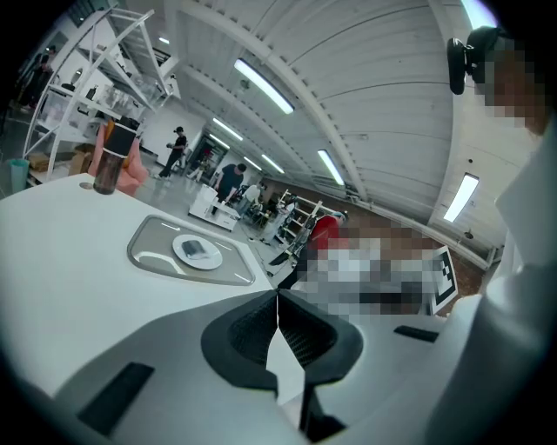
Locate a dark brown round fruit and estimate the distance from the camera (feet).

no dark brown round fruit visible

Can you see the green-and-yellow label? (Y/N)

N

